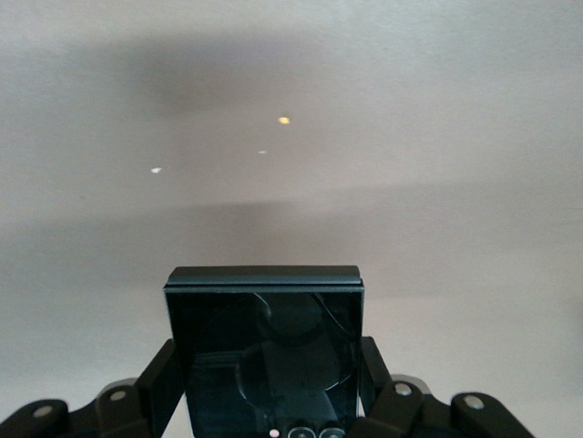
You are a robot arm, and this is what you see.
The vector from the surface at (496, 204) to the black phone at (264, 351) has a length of 17.5 cm.
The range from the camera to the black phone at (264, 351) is 13.3 cm.
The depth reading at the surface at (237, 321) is 12.9 cm.
